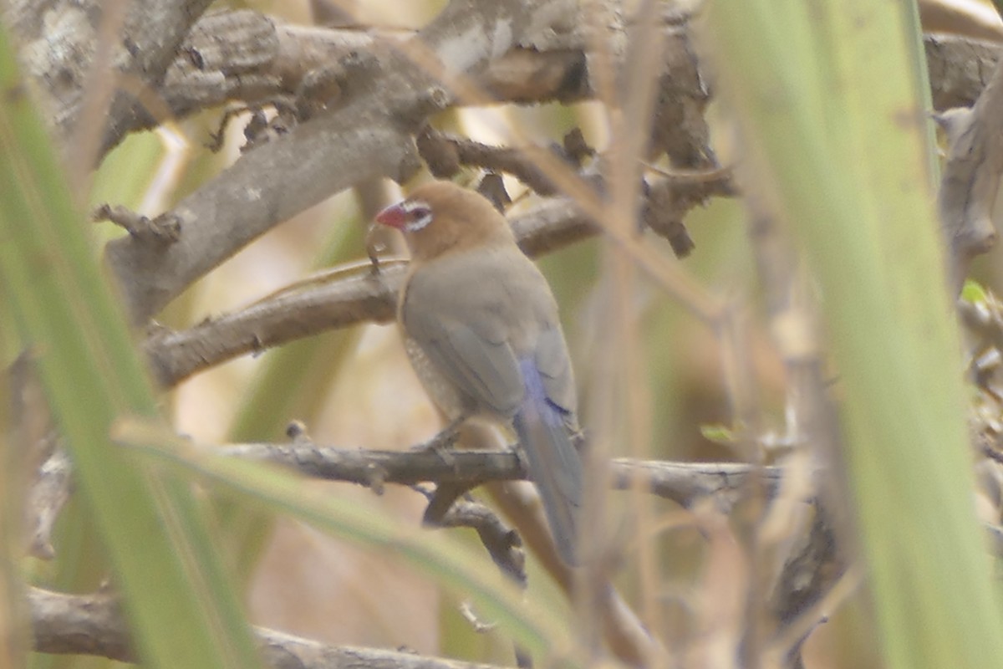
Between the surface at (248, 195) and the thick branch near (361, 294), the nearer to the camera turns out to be the surface at (248, 195).
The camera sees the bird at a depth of 0.56 meters.
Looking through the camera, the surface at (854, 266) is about 0.26 meters away.
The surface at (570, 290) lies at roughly 0.60 meters from the camera.
